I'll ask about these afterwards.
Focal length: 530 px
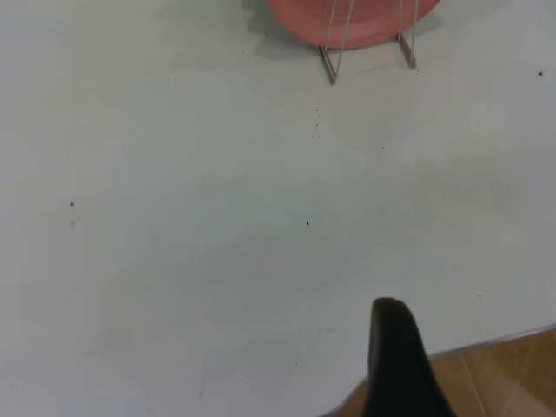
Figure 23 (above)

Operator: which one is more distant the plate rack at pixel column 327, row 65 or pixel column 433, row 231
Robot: The plate rack at pixel column 327, row 65.
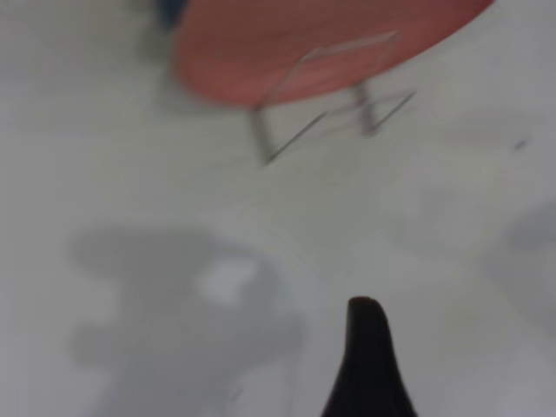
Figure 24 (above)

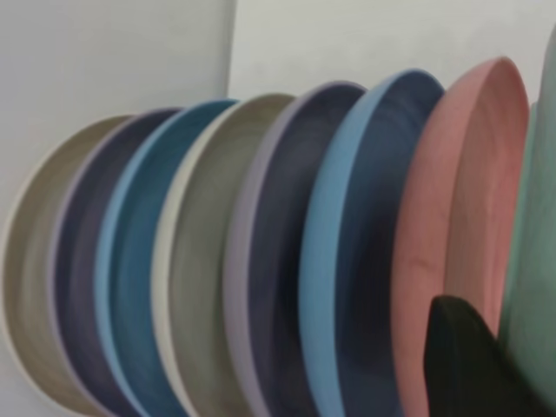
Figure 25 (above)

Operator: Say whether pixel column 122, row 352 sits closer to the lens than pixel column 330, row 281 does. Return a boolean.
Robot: False
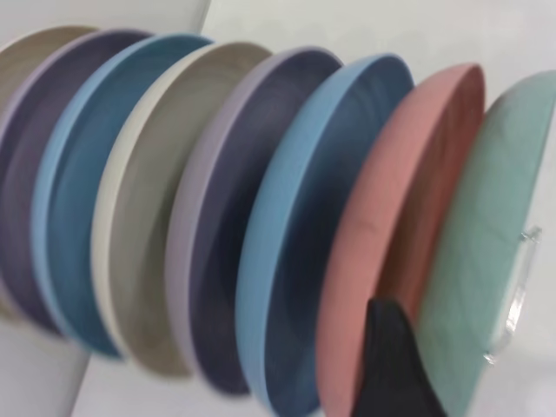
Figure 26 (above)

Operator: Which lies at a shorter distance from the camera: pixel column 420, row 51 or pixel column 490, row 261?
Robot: Pixel column 490, row 261.
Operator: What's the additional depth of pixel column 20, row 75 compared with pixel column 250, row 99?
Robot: Approximately 0.061 m.
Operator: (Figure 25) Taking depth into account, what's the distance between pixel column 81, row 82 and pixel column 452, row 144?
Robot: Approximately 0.305 m.
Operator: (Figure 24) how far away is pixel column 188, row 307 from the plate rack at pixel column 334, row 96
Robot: Approximately 0.195 m.
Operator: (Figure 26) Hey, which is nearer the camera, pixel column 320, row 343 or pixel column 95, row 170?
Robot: Pixel column 320, row 343.
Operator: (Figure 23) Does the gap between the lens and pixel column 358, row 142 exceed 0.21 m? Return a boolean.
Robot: True
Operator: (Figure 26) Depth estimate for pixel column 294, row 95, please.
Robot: Approximately 0.270 m.
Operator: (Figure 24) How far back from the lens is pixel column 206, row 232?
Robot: Approximately 0.388 m.
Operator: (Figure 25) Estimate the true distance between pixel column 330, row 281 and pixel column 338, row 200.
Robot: Approximately 0.028 m.
